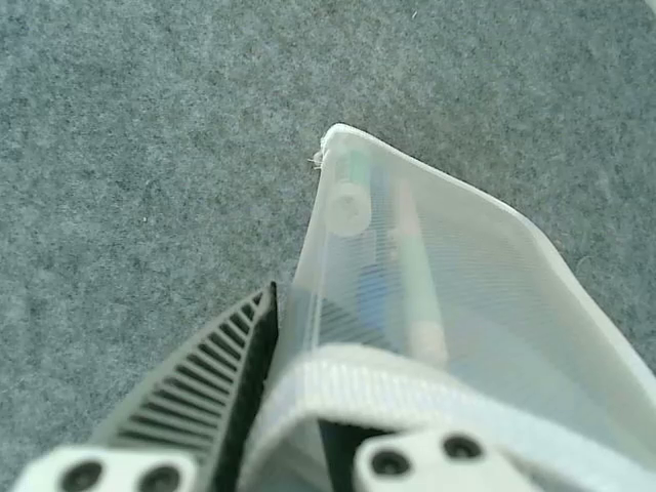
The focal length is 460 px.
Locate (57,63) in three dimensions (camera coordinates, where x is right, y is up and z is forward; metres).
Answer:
(-0.135, 0.093, 0.232)

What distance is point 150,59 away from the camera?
0.25 meters

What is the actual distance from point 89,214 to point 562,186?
30.7cm

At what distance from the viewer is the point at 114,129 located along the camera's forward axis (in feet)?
0.78

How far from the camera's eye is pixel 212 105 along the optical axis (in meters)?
0.26

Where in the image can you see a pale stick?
(415, 282)

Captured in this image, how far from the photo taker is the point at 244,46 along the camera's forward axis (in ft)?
0.86

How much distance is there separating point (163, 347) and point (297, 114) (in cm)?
14.9

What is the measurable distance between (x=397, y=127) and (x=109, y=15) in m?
0.17

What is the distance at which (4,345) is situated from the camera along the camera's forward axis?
0.22 metres

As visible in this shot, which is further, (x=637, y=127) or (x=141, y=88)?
(x=637, y=127)

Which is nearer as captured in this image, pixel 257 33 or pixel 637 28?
pixel 257 33

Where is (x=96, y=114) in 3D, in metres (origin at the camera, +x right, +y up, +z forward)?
(-0.117, 0.068, 0.236)

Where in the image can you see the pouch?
(451,278)

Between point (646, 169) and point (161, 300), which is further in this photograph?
point (646, 169)

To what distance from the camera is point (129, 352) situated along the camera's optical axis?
0.23 meters

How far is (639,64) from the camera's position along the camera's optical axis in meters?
0.37

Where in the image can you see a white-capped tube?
(349, 203)

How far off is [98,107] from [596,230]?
0.34 metres

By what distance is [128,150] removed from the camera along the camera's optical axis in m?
0.24
